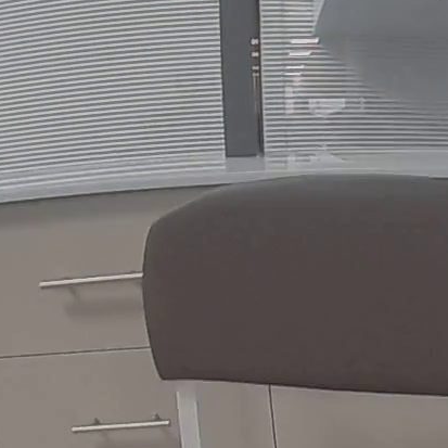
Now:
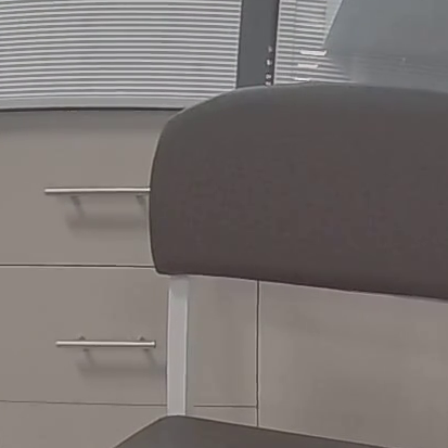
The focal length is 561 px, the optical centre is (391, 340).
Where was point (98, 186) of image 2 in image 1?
[92, 275]
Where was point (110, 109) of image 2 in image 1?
[93, 193]
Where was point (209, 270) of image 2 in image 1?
[214, 377]
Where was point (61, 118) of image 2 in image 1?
[45, 208]
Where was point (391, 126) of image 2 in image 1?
[385, 222]
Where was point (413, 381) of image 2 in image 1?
[431, 430]
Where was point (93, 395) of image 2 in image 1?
out of view
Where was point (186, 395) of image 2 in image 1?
out of view
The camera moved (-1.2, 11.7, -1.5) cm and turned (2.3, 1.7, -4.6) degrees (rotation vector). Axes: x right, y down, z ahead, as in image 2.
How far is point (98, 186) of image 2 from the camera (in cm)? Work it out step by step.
Match in image 1: (92, 275)
Lens distortion: too large to triangulate
Estimated depth ≈ 71.5 cm
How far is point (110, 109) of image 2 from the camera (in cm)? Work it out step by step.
Match in image 1: (93, 193)
Lens distortion: too large to triangulate
Estimated depth ≈ 68.5 cm
